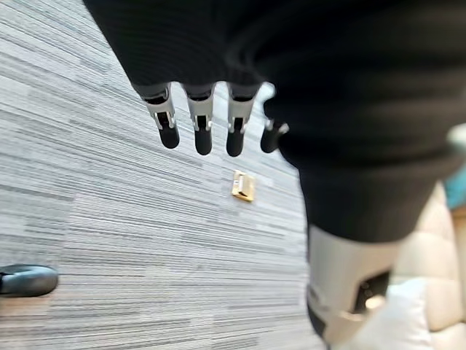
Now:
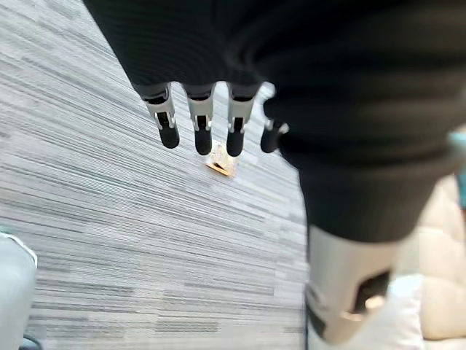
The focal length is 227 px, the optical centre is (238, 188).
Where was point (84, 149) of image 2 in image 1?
[134, 200]
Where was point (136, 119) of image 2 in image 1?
[173, 164]
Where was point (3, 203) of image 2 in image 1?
[75, 263]
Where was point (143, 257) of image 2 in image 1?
[192, 289]
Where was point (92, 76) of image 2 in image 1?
[132, 129]
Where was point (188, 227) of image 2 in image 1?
[225, 255]
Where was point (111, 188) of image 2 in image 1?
[160, 231]
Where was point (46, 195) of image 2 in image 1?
[109, 249]
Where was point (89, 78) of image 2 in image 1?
[130, 131]
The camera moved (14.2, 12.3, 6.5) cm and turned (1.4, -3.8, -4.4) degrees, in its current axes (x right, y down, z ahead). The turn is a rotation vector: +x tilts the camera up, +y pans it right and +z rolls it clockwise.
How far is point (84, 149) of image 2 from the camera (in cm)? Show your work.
Same point in image 1: (134, 200)
Lens distortion: small
Corrected for the turn = (134, 200) rotated by (-1.4, 3.8, 4.4) degrees = (151, 198)
Disparity in x = 151 - 84 = 67 px
Pixels from centre = 151 - 238 = -87 px
Depth = (focal length * move right - pixels from centre * move ahead) / disparity = (227 * 14.2 - (-87) * 6.5) / 67 = (3223.4 - (-565.5)) / 67 = 3788.9 / 67 = 56.6 cm
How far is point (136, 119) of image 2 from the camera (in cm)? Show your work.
Same point in image 1: (173, 164)
Lens distortion: small
Corrected for the turn = (173, 164) rotated by (-1.4, 3.8, 4.4) degrees = (191, 166)
Disparity in x = 191 - 136 = 55 px
Pixels from centre = 191 - 238 = -47 px
Depth = (focal length * move right - pixels from centre * move ahead) / disparity = (227 * 14.2 - (-47) * 6.5) / 55 = (3223.4 - (-305.5)) / 55 = 3528.9 / 55 = 64.2 cm
